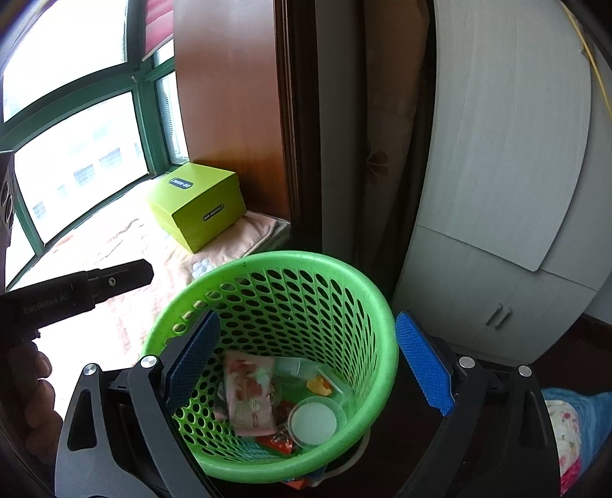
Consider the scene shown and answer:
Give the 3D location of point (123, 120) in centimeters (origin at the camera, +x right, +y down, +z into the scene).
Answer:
(-71.7, -49.6, 60.2)

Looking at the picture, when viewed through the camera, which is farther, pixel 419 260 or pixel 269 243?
pixel 419 260

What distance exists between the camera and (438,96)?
0.34m

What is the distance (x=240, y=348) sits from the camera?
34.7 cm

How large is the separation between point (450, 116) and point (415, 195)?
0.906 ft

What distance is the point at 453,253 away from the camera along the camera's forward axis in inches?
20.23

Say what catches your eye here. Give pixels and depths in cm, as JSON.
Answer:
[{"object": "pink snack wrapper", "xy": [247, 395], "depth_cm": 28.3}, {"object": "round white lid", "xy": [312, 420], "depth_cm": 30.2}, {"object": "lime-green box", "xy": [199, 207], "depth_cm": 35.6}, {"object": "green perforated basket", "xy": [375, 299], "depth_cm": 21.3}, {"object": "grey cabinet", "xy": [497, 192], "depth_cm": 36.6}]

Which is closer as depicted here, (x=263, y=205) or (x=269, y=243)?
(x=269, y=243)

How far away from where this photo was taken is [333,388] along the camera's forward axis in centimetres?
34.7

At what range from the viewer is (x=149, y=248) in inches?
15.69

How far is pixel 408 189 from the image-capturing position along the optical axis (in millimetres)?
615

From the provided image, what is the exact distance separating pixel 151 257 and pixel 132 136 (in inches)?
26.80

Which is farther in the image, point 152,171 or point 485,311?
point 152,171

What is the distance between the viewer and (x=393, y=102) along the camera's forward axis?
471mm

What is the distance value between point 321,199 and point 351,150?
188 millimetres

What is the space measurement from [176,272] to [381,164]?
0.54 metres

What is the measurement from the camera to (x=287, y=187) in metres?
0.39

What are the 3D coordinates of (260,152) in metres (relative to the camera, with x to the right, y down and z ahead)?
(-0.080, -0.161, 0.373)
